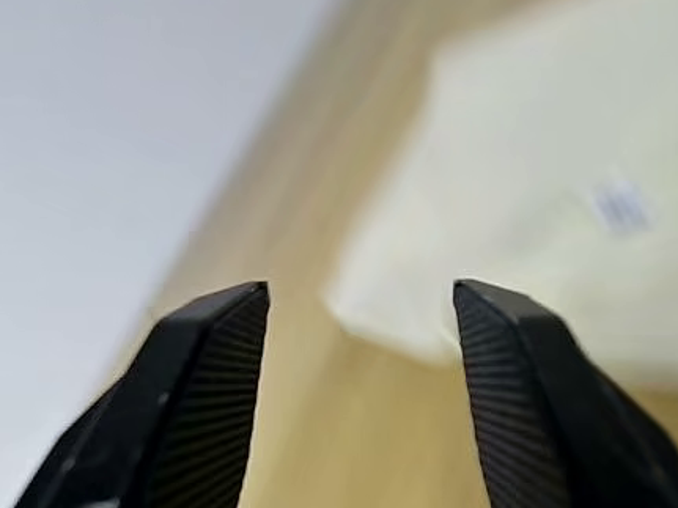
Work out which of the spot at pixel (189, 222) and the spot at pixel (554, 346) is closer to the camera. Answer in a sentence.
The spot at pixel (554, 346) is closest.
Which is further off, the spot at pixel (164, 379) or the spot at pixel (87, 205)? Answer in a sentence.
It's the spot at pixel (87, 205).
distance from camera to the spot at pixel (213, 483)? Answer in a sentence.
The spot at pixel (213, 483) sits about 7.1 centimetres away.
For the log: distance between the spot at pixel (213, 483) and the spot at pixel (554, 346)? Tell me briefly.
5.3 centimetres
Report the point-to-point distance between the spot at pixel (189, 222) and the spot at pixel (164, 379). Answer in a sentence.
I'd say 61.8 centimetres.
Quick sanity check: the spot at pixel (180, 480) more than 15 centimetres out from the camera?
nope
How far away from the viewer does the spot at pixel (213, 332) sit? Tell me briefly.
Depth: 7.2 centimetres.
